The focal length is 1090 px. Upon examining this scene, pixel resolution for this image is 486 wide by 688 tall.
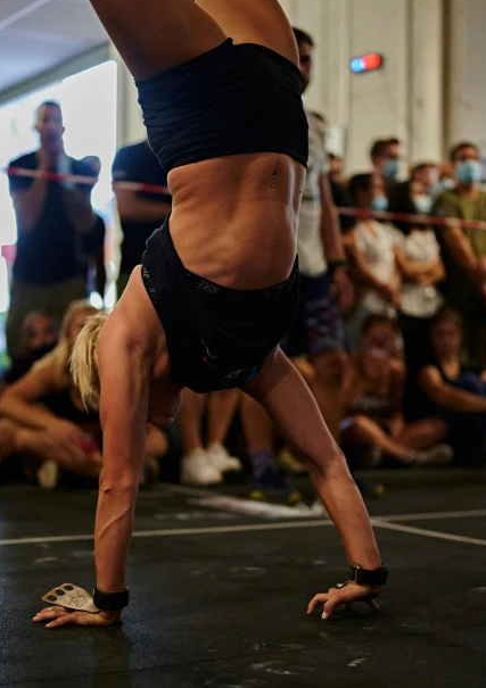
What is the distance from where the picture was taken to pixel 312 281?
4.66 m

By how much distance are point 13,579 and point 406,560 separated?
111cm

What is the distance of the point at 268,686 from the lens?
5.92 ft

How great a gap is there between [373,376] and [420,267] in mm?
930

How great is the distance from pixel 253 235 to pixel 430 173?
5.50 meters

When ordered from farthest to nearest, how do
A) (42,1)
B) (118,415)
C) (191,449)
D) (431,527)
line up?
(42,1) → (191,449) → (431,527) → (118,415)

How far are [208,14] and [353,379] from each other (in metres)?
4.25

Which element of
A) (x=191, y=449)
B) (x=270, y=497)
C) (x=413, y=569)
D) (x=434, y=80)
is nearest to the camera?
(x=413, y=569)

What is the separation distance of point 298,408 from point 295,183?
0.50m

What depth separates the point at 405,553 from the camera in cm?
324

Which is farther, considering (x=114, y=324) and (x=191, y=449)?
(x=191, y=449)

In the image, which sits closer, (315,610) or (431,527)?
(315,610)

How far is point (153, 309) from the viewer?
2.18m

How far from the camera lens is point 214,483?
5.27 metres

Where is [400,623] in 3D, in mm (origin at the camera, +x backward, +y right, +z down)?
(-2305, 333, 593)

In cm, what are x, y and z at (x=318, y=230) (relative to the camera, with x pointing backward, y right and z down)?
(-485, 34, -51)

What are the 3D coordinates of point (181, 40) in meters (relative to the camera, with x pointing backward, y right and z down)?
(-1.97, -0.11, -0.55)

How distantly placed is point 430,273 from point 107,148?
7135mm

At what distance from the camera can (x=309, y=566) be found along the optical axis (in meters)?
3.01

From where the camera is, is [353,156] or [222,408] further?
[353,156]

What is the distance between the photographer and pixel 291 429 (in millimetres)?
2403

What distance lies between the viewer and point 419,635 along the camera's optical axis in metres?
2.20

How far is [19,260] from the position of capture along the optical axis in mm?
5898
